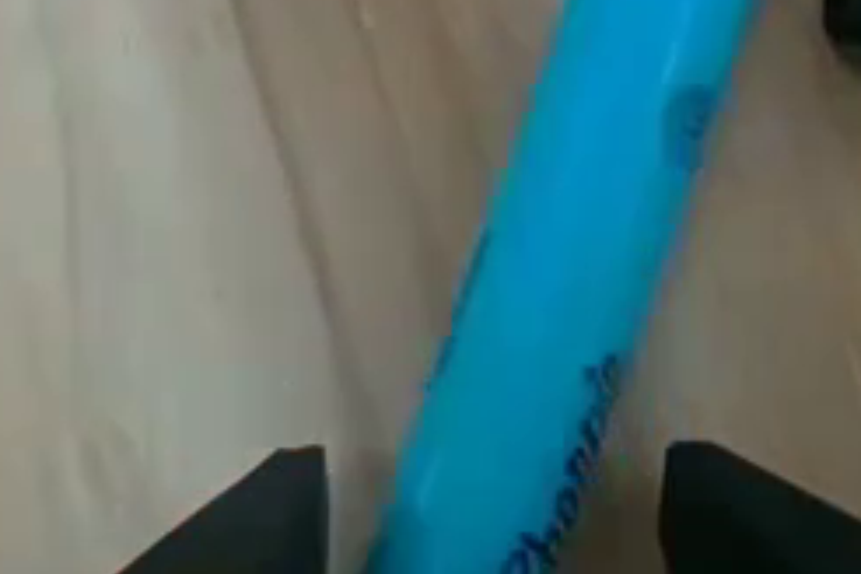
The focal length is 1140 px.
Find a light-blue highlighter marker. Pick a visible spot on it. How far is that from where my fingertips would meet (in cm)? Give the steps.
Where the fingertips would meet: at (508, 502), depth ≈ 11.0 cm
Light-blue highlighter marker: at (586, 211), depth ≈ 10.3 cm
Forward = object depth − fingertip depth = 10.3 − 11.0 = -0.7 cm
Right of the fingertips ≈ 0.7 cm
Down from the fingertips ≈ -2.7 cm
Straight-line distance = √(forward² + right² + down²) = √((-0.7)² + 0.7² + (-2.7)²) = 2.9 cm
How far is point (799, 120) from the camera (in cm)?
11.9
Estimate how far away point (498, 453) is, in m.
0.100
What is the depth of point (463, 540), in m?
0.098
